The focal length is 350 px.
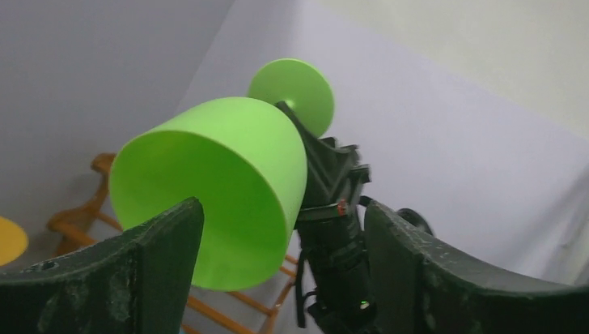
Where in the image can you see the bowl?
(222, 189)

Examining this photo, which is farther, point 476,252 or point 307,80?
point 476,252

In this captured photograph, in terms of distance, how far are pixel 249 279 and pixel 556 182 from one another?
0.904m

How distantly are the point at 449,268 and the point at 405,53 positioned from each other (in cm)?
88.9

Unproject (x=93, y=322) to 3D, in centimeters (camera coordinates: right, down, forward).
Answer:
(-4.1, 3.2, 7.1)

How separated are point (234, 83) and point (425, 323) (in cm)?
89.3

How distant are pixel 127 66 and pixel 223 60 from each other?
258mm

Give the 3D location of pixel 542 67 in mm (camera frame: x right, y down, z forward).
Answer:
(623, -249, 862)

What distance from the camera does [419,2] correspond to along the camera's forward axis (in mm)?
912

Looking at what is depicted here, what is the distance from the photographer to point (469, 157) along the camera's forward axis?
0.834 metres

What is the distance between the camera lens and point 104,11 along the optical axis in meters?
0.633

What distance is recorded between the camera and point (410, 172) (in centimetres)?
84.6

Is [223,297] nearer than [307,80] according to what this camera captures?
No

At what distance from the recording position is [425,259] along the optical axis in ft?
0.277

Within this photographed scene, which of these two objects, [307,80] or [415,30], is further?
[415,30]

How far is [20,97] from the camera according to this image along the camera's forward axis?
58.3 centimetres

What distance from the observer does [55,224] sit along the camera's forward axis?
685mm

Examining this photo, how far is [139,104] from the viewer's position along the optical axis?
2.692ft
